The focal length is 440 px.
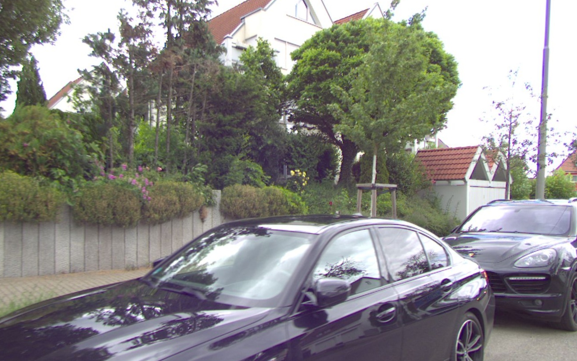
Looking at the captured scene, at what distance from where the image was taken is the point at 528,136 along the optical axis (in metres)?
13.8

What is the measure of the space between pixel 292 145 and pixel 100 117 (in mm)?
9147

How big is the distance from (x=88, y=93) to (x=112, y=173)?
157 cm

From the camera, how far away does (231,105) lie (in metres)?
10.9

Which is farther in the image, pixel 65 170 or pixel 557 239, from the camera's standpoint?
pixel 65 170

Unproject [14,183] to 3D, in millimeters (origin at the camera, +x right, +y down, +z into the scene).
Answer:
(-4322, 37, 6499)

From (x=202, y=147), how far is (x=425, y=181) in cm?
1126

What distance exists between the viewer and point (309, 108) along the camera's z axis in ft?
56.2

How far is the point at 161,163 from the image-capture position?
998 centimetres

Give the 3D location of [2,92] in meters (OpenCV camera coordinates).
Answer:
(-7.16, -2.15, 10.37)

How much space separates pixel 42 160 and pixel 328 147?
15.7 meters

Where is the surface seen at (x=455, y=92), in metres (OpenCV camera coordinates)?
(6.33, -3.25, 18.22)

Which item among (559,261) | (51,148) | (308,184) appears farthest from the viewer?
(308,184)

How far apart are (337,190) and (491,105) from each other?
19.2ft

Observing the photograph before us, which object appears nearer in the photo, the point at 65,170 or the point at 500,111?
the point at 65,170

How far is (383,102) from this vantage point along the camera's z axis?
932cm

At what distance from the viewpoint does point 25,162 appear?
748cm

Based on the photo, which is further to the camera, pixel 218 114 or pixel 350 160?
pixel 350 160

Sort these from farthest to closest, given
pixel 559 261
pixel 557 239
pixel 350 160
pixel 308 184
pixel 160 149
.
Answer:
pixel 350 160, pixel 308 184, pixel 160 149, pixel 557 239, pixel 559 261

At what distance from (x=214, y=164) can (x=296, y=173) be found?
6.09m

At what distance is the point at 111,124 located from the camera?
8.80 m

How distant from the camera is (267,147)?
1671cm

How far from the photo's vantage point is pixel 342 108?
9390 millimetres
